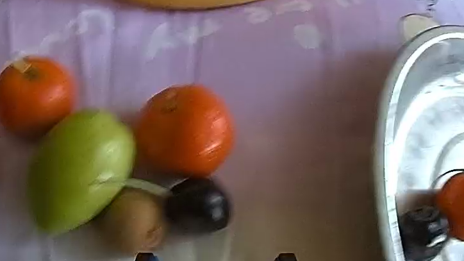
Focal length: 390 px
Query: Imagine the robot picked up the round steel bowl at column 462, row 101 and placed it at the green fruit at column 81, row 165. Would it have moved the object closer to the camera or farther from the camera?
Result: Closer
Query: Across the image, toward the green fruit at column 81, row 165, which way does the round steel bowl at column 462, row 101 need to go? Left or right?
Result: Left
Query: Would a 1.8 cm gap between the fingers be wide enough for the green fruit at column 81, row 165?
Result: No
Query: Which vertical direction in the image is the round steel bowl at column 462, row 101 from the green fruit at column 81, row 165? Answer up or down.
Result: Up
